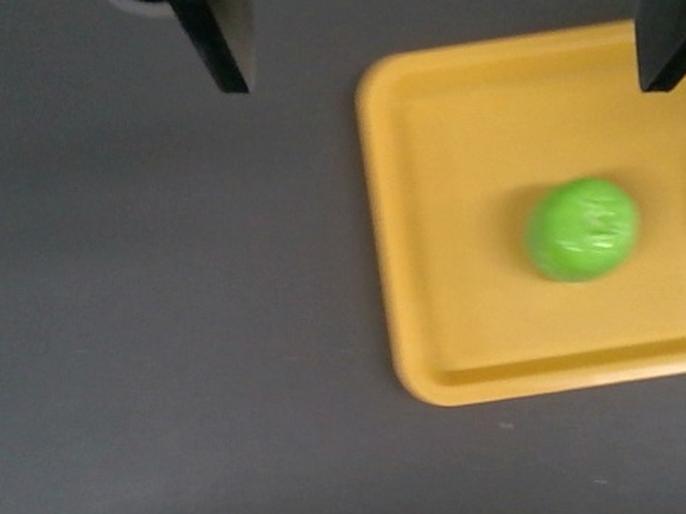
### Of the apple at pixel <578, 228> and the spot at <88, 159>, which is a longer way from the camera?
spot at <88, 159>

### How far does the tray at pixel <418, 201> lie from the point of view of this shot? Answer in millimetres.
503

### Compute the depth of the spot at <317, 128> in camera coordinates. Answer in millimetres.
524

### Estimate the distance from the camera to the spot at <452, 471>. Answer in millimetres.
474

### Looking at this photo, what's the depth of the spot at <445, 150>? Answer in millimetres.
506

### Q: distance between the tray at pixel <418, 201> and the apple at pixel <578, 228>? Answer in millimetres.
128

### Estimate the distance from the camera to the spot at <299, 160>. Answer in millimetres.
522

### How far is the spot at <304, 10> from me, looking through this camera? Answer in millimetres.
538

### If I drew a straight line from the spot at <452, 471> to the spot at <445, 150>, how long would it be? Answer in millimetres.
244

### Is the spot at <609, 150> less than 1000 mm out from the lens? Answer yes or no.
yes

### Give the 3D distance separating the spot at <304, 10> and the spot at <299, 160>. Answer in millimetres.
122

